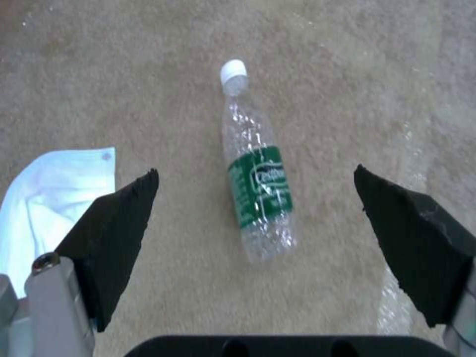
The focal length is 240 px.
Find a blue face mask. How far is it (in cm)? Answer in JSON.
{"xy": [47, 199], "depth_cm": 23.0}
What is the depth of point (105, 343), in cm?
23.5
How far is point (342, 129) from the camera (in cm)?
33.1
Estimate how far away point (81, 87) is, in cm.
29.0
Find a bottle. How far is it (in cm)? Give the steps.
Pixel: (258, 182)
Endpoints: (226, 164), (280, 153)
Size in pixels = √((280 - 226)² + (164 - 153)²) = 55 px
Physical size ≈ 5.8 cm
Distance = focal length · physical size / size in pixels = 240 · 5.8 / 55 = 25.3 cm
